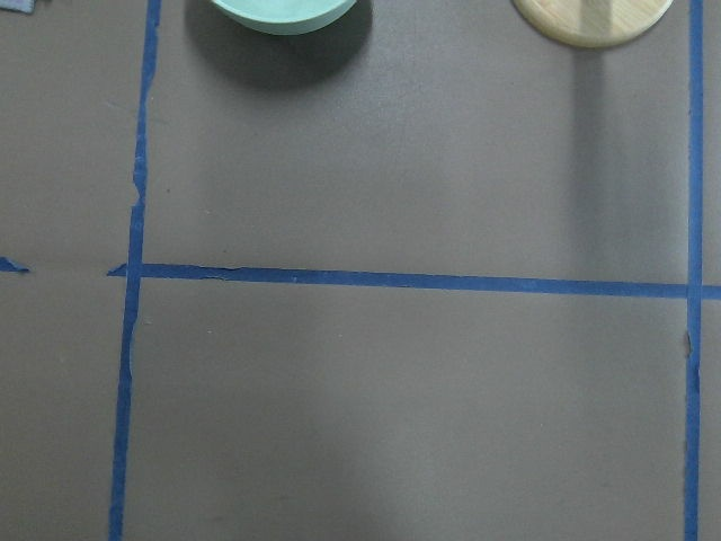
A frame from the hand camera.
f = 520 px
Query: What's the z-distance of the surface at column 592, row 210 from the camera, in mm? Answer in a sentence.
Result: The distance from the camera to the surface at column 592, row 210 is 378 mm.
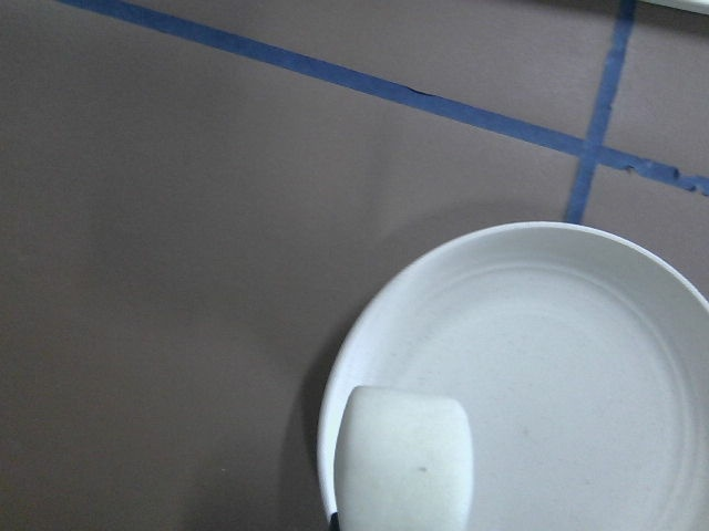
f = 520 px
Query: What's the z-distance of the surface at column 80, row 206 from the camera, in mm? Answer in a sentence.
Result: The distance from the camera to the surface at column 80, row 206 is 256 mm.
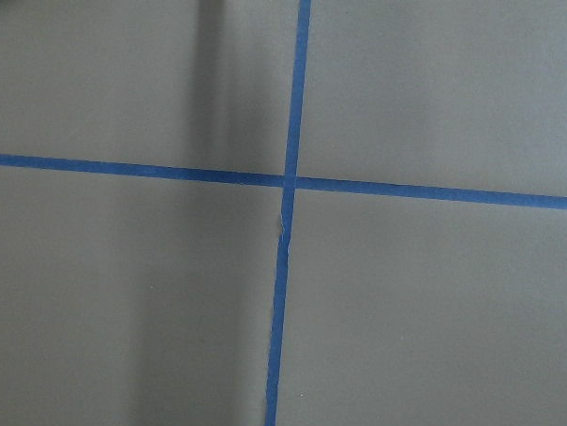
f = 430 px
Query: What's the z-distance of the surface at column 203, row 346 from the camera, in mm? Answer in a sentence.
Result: The distance from the camera to the surface at column 203, row 346 is 365 mm.
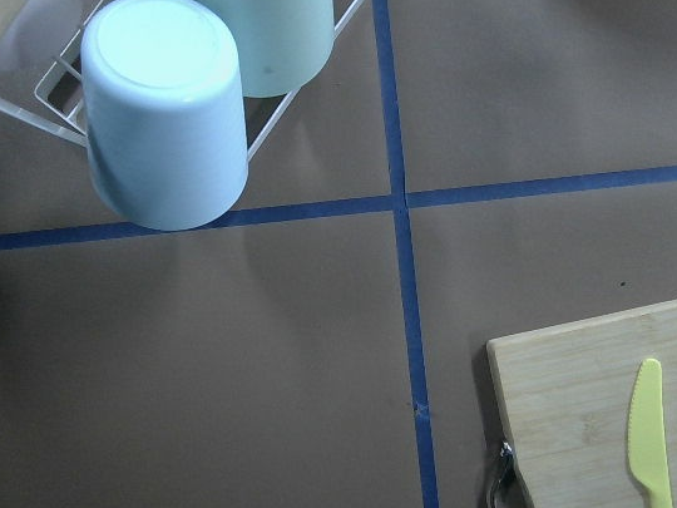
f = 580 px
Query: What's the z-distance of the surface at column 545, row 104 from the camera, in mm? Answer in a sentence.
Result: The distance from the camera to the surface at column 545, row 104 is 370 mm.
